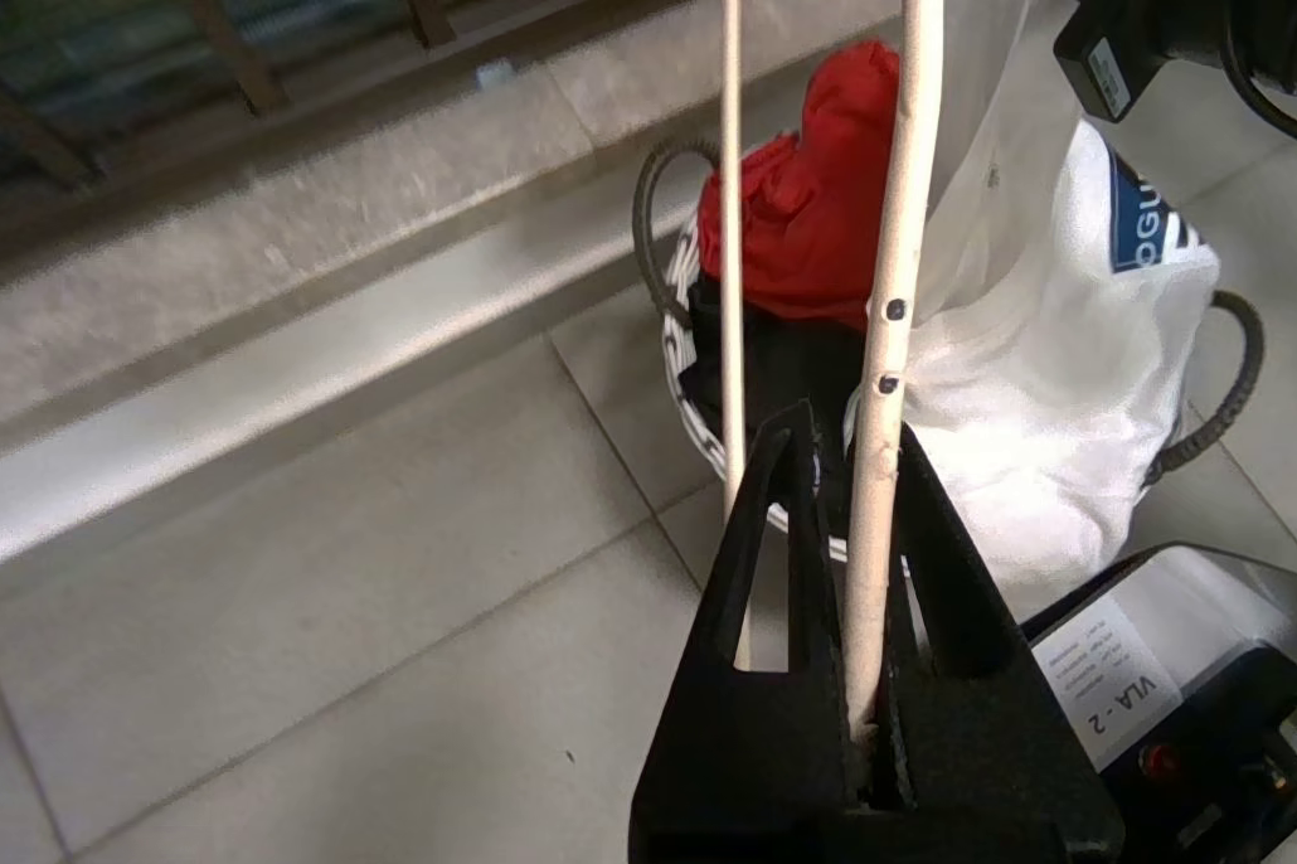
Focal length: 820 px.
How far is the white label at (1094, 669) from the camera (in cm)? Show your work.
True size: about 10.2 cm
Edges: (1062, 625), (1143, 735)
Size in pixels = sqrt((1143 - 1062)^2 + (735 - 625)^2) = 137 px
Depth = focal length * true size / size in pixels = 820 * 10.2 / 137 = 61.1 cm
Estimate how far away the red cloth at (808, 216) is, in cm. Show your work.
True size: about 19.1 cm
Edges: (794, 319), (830, 56)
Size in pixels = sqrt((830 - 794)^2 + (319 - 56)^2) = 265 px
Depth = focal length * true size / size in pixels = 820 * 19.1 / 265 = 59.1 cm
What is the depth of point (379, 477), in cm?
86.1
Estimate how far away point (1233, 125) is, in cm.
108.6
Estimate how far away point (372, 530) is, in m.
0.85
